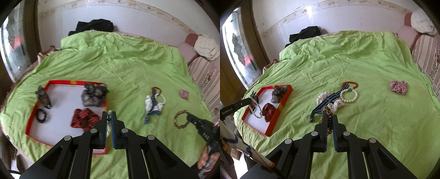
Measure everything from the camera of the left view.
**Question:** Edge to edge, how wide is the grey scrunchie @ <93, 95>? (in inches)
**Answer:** Approximately 3.4in.

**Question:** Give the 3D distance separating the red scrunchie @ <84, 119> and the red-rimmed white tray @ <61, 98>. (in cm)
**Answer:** Approximately 14.0cm.

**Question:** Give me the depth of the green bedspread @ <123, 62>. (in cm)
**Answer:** Approximately 52.2cm.

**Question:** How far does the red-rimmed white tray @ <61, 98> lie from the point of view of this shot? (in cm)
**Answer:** Approximately 29.2cm.

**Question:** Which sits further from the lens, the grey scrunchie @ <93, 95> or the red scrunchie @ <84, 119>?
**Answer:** The grey scrunchie.

